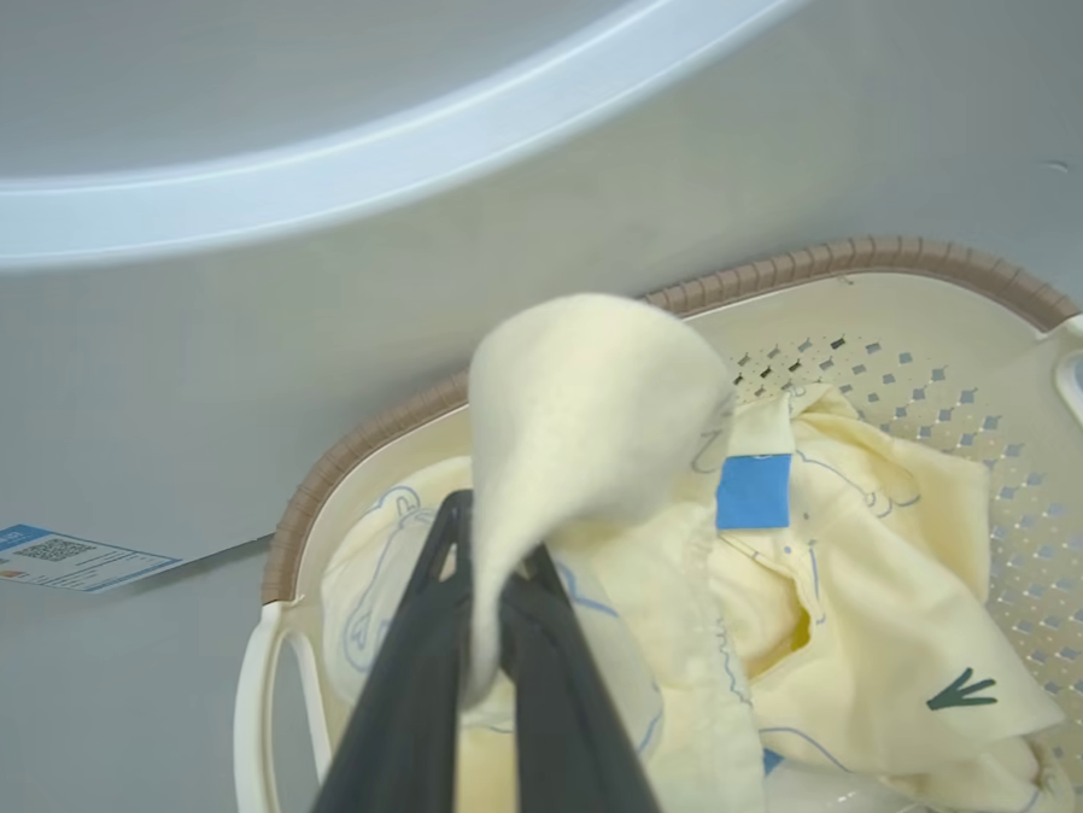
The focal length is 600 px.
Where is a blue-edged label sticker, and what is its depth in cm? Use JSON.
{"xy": [754, 478], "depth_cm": 24.5}
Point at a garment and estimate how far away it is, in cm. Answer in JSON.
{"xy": [899, 691], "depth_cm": 20.6}
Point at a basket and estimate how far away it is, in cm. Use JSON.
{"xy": [899, 317], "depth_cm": 21.1}
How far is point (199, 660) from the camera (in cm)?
33.7
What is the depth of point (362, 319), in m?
0.188
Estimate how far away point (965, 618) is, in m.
0.208
